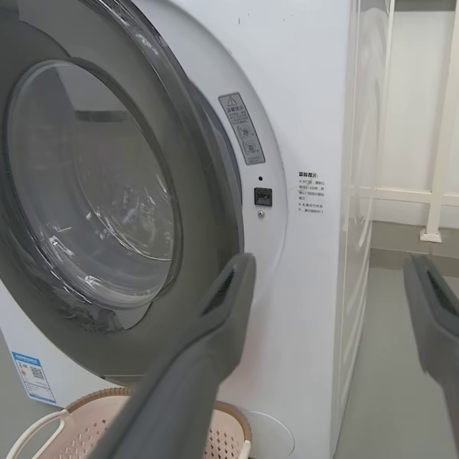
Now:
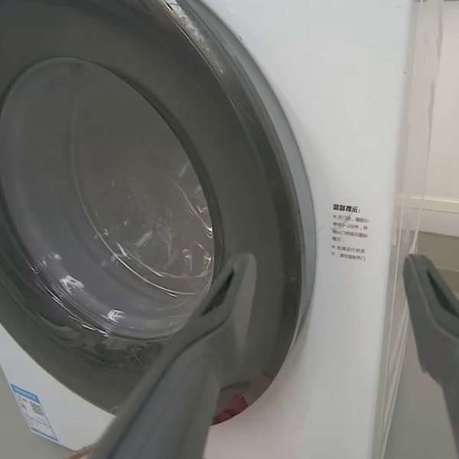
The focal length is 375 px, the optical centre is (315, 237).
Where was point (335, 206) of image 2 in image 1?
[300, 173]
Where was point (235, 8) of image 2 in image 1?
[223, 29]
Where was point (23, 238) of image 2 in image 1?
[33, 213]
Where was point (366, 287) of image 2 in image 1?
[323, 235]
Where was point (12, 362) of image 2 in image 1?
[14, 331]
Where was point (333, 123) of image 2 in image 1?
[296, 113]
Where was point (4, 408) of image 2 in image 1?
out of view
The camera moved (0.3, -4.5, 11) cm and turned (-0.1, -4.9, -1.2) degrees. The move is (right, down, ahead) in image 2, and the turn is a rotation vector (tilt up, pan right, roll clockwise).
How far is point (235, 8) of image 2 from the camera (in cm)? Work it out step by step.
Match in image 1: (223, 29)
Lens distortion: small
Corrected for the turn = (223, 29) rotated by (0.1, 4.9, 1.2) degrees = (261, 30)
Parallax in x = 261 - 235 = 26 px
Pixels from centre = 261 - 315 = -54 px
Depth = (focal length * move right - pixels from centre * move ahead) / parallax = (375 * 0.3 - (-54) * 11) / 26 = (112.5 - (-594)) / 26 = 706.5 / 26 = 27.2 cm
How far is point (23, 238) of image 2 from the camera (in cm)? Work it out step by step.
Match in image 1: (33, 213)
Lens distortion: small
Corrected for the turn = (33, 213) rotated by (0.1, 4.9, 1.2) degrees = (81, 208)
Parallax in x = 81 - 23 = 58 px
Pixels from centre = 81 - 315 = -234 px
Depth = (focal length * move right - pixels from centre * move ahead) / parallax = (375 * 0.3 - (-234) * 11) / 58 = (112.5 - (-2574)) / 58 = 2686.5 / 58 = 46.3 cm
